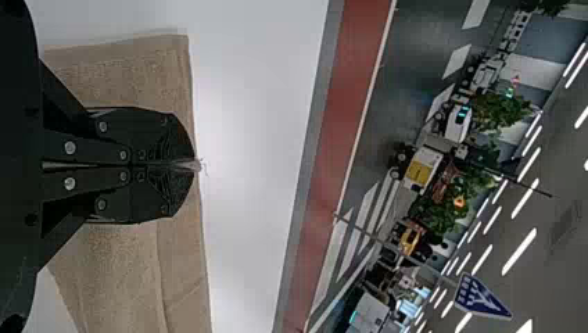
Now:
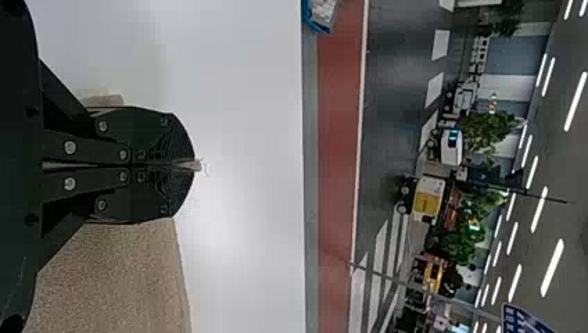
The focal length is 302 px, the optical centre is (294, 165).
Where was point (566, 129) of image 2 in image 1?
[576, 127]
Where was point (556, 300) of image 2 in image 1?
[515, 280]
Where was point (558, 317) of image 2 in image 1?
[509, 293]
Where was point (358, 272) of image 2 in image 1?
[341, 224]
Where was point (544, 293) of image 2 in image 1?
[505, 272]
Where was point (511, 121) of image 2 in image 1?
[525, 108]
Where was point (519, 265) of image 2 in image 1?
[490, 245]
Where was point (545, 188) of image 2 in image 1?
[537, 179]
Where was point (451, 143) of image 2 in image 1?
[458, 119]
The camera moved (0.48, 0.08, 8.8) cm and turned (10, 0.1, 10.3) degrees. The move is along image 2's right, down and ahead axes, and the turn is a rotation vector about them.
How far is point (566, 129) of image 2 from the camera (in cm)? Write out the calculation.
Match in image 1: (576, 127)
Lens distortion: small
Corrected for the turn = (576, 127) rotated by (-10, -0.1, -10.3) degrees = (563, 131)
Shift in x = 563 - 566 = -3 px, too small to triangulate
Depth ≈ 656.1 cm
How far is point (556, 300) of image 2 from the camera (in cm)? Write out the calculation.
Match in image 1: (515, 280)
Lens distortion: small
Corrected for the turn = (515, 280) rotated by (-10, -0.1, -10.3) degrees = (554, 298)
Shift in x = 554 - 556 = -2 px, too small to triangulate
Depth ≈ 507.2 cm
